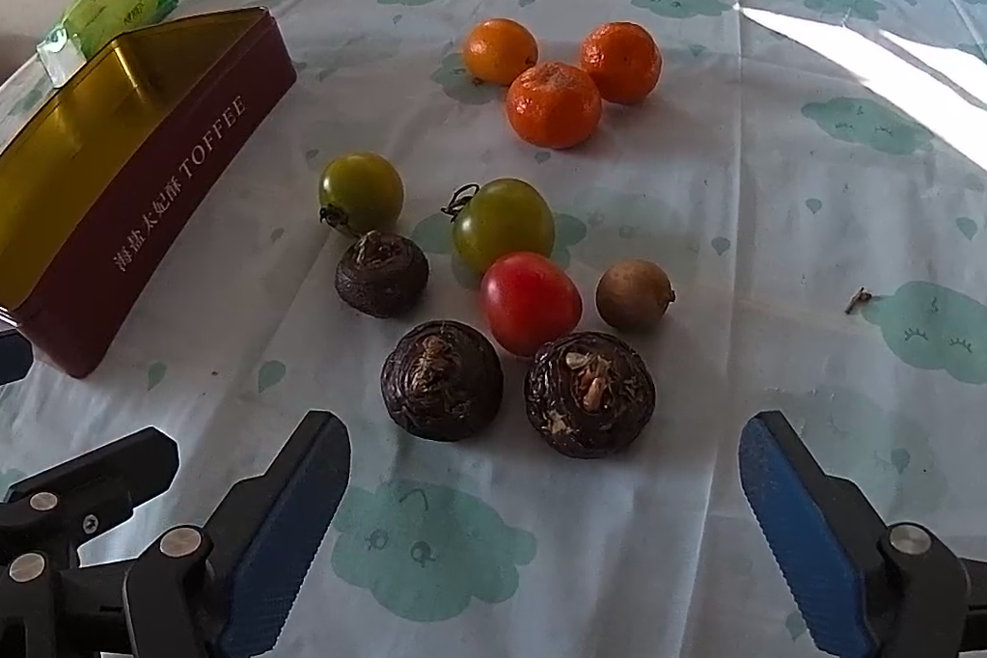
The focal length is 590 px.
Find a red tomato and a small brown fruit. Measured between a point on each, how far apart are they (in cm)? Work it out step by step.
Red tomato: pixel (531, 300), depth ≈ 18.4 cm
Small brown fruit: pixel (633, 293), depth ≈ 19.0 cm
Offset across the image ≈ 3.3 cm
Depth offset = 19.0 - 18.4 = 0.6 cm
Straight-line distance = sqrt(offset across the image^2 + depth offset^2) = sqrt(3.3^2 + 0.6^2) = 3.4 cm
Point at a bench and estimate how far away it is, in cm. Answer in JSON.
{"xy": [980, 473], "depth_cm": 15.1}
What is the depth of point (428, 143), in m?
0.281
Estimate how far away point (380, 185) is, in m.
0.228
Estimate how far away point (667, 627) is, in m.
0.140
